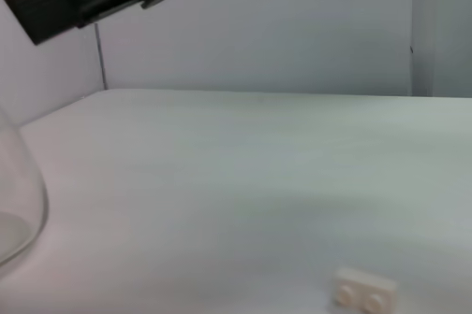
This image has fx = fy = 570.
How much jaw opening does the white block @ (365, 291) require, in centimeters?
Around 1.8 cm.
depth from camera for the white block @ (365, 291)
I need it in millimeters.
Around 283 mm.
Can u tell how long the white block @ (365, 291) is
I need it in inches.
Around 1.3 in.
